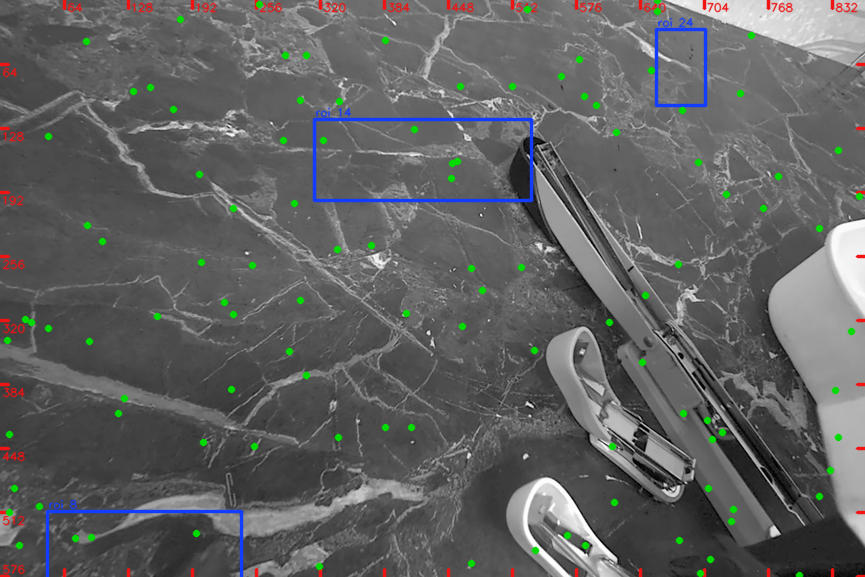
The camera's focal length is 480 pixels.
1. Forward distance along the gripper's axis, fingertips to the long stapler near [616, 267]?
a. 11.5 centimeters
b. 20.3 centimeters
b.
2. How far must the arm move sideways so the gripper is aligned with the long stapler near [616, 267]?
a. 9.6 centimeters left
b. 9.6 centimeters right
b.
